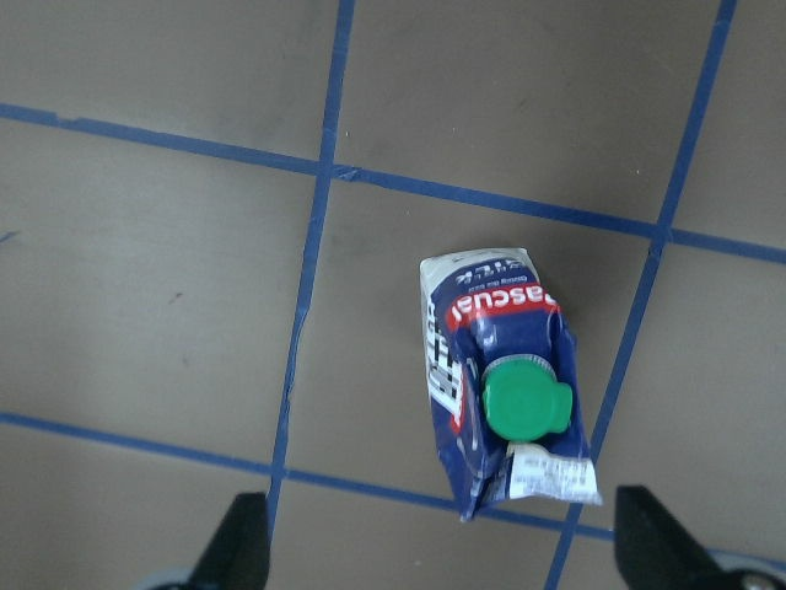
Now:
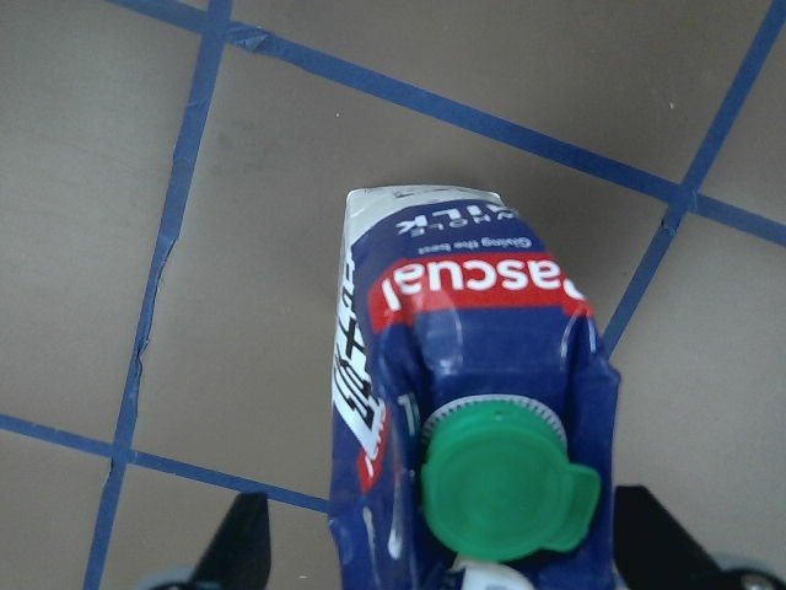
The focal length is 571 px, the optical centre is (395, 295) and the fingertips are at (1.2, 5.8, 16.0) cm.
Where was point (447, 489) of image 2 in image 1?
[496, 402]
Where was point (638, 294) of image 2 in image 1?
[642, 306]
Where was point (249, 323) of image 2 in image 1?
[362, 363]
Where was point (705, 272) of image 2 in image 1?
[690, 283]
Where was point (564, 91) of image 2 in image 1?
[559, 175]
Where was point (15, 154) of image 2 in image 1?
[203, 267]
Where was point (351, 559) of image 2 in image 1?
[453, 468]
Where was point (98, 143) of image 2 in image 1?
[255, 253]
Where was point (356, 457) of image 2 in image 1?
[449, 421]
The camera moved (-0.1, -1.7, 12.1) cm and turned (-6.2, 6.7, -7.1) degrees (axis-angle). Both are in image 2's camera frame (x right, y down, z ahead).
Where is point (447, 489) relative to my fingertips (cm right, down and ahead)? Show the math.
Match in image 1: (496, 402)
Lens distortion: small
Corrected for the turn = (496, 402) rotated by (6.2, -6.7, 7.1) degrees = (418, 345)
Disparity in y = 345 - 489 = -144 px
Pixels from centre = 345 - 295 = 50 px
Depth = (focal length * move down - pixels from centre * move ahead) / disparity = (571 * (-1.7) - 50 * 12.1) / (-144) = (-970.7 - 605) / (-144) = -1575.7 / (-144) = 10.9 cm
Right of the camera = (x - centre x) * depth / focal length = (447 - 395) * 10.9 / 571 = 1.0 cm
Down from the camera = (y - centre y) * depth / focal length = (489 - 295) * 10.9 / 571 = 3.7 cm
Offset = (right, down, depth) - fingertips = (1.0, 3.7, 10.9) - (1.2, 5.8, 16.0) = (-0.2, -2.1, -5.1) cm
Between the fingers? no
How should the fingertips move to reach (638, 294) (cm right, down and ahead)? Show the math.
Match in image 1: (642, 306)
Lens distortion: small
Corrected for the turn = (642, 306) rotated by (6.2, -6.7, 7.1) degrees = (567, 270)
Disparity in x = 567 - 638 = -71 px
Pixels from centre = 567 - 395 = 172 px
Depth = (focal length * move right - pixels from centre * move ahead) / disparity = (571 * (-0.1) - 172 * 12.1) / (-71) = (-57.1 - 2081.2) / (-71) = -2138.3 / (-71) = 30.1 cm
Right of the camera = (x - centre x) * depth / focal length = (638 - 395) * 30.1 / 571 = 12.8 cm
Down from the camera = (y - centre y) * depth / focal length = (294 - 295) * 30.1 / 571 = -0.1 cm
Offset = (right, down, depth) - fingertips = (12.8, -0.1, 30.1) - (1.2, 5.8, 16.0) = (11.6, -5.9, 14.1) cm
Between the fingers? no
